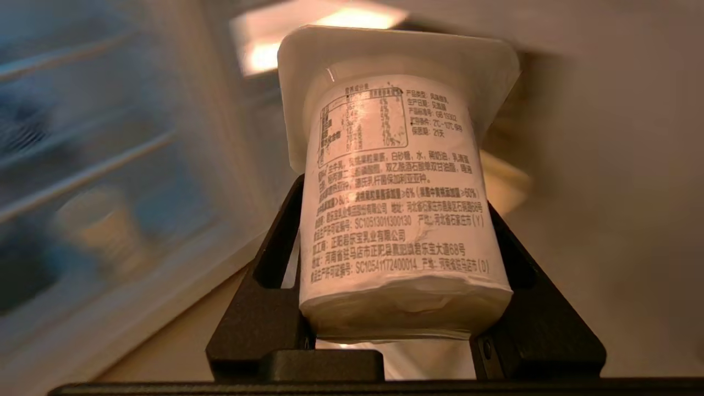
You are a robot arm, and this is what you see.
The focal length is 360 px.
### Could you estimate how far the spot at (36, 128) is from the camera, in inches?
approx. 17.6 inches

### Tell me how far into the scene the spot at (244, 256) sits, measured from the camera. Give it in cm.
approx. 51.8 centimetres

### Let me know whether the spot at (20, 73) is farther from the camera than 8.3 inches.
yes

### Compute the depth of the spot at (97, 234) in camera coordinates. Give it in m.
approx. 0.498 metres

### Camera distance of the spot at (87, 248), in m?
approx. 0.493 metres

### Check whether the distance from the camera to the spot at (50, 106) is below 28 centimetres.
no

